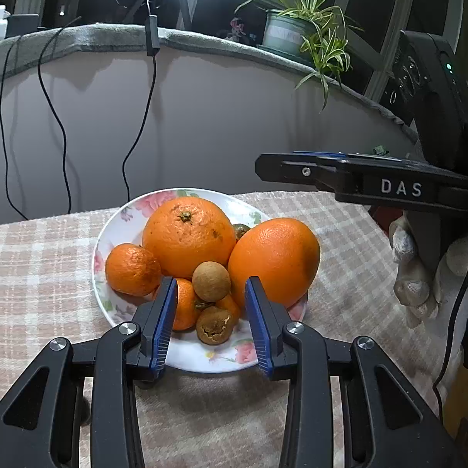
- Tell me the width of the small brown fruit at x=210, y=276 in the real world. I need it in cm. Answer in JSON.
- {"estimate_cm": 2.4}
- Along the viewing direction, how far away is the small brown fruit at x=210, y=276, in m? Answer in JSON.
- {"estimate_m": 0.146}
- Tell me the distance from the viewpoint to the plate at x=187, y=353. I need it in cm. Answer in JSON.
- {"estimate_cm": 13.4}
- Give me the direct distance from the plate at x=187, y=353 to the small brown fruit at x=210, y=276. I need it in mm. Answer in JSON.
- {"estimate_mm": 53}
